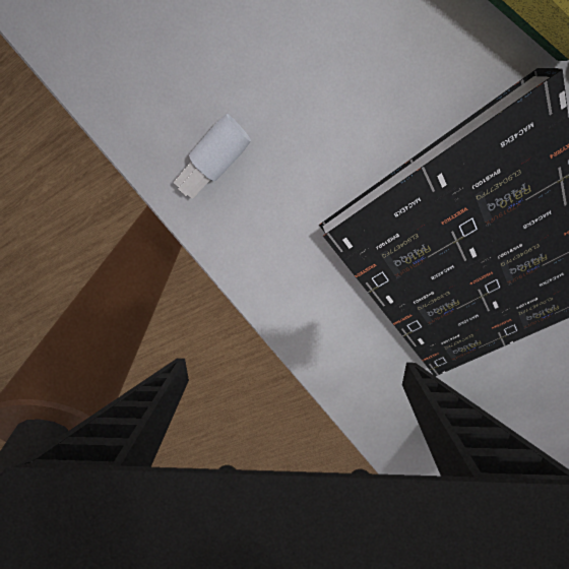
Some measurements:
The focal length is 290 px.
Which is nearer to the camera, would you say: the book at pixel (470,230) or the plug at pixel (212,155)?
plug

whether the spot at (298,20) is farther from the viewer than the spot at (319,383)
no

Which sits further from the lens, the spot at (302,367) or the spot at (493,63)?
spot at (302,367)

